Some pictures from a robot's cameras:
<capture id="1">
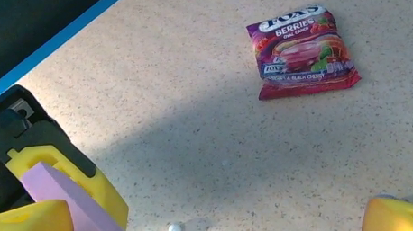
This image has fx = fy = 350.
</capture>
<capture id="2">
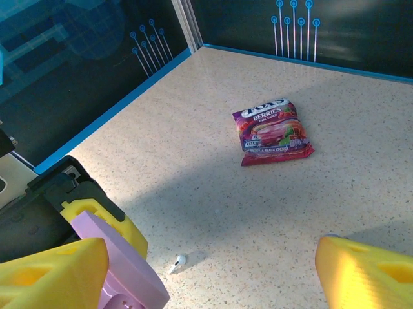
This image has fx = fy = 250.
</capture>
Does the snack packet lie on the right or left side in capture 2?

right

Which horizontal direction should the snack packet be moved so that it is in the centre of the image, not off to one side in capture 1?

left

